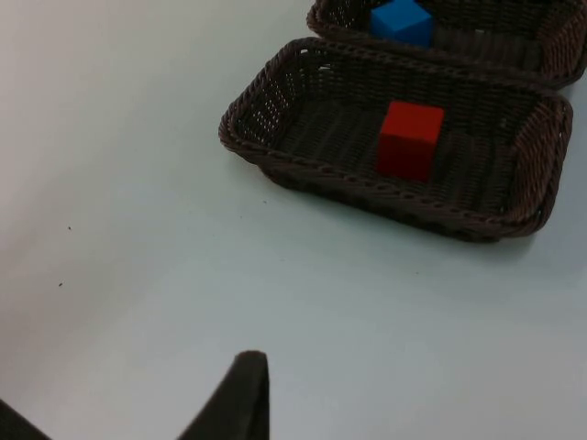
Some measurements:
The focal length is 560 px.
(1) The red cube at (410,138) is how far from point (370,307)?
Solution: 153 mm
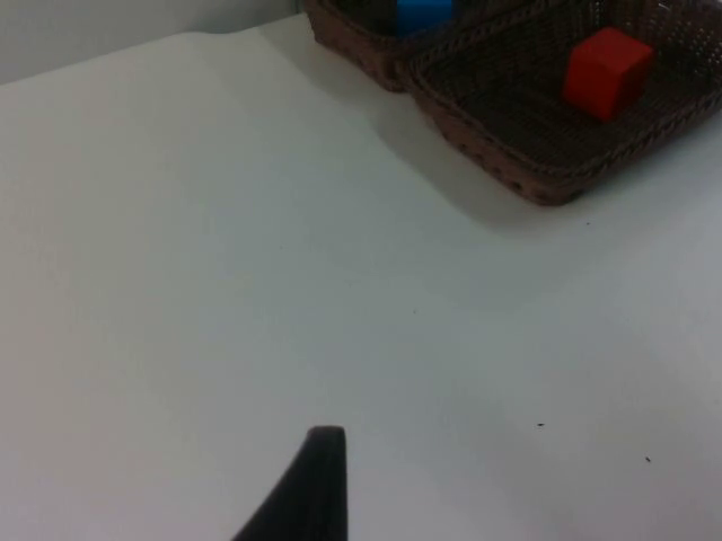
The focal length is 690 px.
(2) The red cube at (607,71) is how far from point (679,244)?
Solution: 152 mm
